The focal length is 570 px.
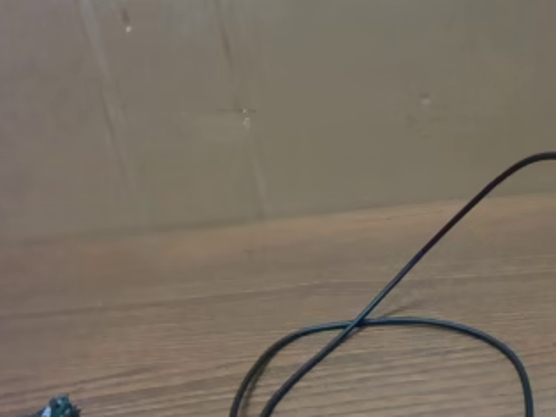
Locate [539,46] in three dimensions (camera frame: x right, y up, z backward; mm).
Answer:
(256, 160, -529)

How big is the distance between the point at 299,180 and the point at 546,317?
32.2cm

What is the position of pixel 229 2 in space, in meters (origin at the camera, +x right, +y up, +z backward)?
(-0.044, 0.202, -0.583)

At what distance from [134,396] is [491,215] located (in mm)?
366

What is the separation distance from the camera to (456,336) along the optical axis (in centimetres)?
39.2

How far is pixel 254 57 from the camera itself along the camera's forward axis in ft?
1.962

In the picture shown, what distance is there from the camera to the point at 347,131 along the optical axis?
0.606 meters

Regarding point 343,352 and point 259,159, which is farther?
point 259,159

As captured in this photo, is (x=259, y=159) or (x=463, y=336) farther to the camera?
(x=259, y=159)

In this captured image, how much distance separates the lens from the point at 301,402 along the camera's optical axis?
14.53 inches

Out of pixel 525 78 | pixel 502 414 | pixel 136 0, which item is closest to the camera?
pixel 502 414

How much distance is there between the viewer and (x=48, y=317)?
0.554m

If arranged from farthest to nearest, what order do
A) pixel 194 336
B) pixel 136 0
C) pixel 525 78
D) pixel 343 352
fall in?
1. pixel 136 0
2. pixel 525 78
3. pixel 194 336
4. pixel 343 352

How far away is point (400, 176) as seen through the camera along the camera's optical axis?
0.612 metres

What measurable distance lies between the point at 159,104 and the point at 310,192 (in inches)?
7.29

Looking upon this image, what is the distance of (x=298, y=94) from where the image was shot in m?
0.603

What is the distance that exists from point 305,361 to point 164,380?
0.338 feet

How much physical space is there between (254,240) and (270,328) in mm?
170

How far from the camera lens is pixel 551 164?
57.1 centimetres

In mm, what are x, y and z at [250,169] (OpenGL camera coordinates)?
(-27, 42, -648)

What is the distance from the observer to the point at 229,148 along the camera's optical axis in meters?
0.643

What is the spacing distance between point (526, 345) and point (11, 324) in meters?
0.446

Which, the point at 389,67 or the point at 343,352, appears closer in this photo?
the point at 343,352
